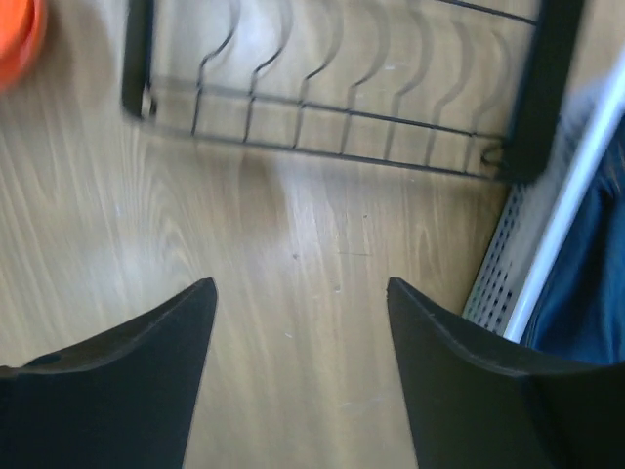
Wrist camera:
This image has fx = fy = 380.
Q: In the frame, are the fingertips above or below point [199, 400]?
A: Above
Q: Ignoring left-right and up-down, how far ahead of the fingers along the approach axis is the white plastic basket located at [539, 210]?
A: 11.5 cm
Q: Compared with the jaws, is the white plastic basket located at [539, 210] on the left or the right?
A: Right
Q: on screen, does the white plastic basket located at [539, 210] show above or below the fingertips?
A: Above
